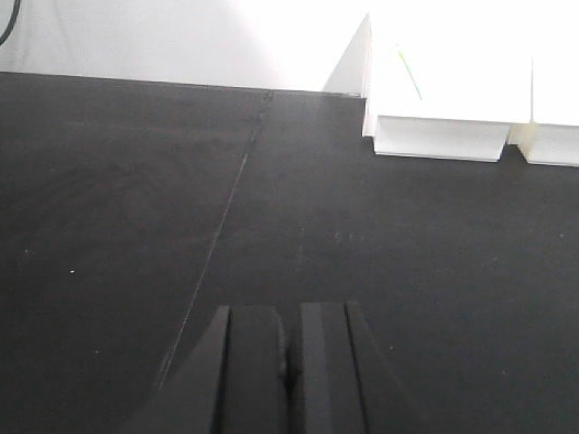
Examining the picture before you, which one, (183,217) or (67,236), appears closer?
(67,236)

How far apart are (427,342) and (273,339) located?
270 millimetres

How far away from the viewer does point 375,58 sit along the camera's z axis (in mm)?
570

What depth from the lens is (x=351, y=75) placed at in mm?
752

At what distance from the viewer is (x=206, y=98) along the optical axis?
0.721 metres

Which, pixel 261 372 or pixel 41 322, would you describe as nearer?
pixel 261 372

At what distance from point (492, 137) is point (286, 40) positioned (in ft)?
1.046

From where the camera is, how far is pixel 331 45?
735 millimetres

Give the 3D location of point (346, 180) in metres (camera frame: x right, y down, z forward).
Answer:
(0.056, -0.036, 0.534)

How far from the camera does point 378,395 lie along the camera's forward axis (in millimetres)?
84

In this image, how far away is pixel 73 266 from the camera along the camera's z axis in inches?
15.84

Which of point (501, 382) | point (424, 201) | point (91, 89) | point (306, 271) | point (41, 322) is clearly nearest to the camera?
point (501, 382)

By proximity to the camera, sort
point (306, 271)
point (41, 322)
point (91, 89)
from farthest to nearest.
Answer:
point (91, 89) → point (306, 271) → point (41, 322)

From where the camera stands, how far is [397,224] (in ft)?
1.531

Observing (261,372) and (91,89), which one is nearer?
(261,372)

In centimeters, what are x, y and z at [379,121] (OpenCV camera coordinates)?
(9.2, -9.8, 55.6)

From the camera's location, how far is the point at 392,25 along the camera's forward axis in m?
0.616

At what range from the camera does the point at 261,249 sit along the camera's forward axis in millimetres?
429

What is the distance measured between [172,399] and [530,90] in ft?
1.785

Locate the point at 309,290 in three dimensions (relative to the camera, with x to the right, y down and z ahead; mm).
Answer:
(15, 52, 387)

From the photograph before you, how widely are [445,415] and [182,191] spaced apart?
30.6 centimetres

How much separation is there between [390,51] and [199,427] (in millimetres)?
566

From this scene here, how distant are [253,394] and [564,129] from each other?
54.5cm
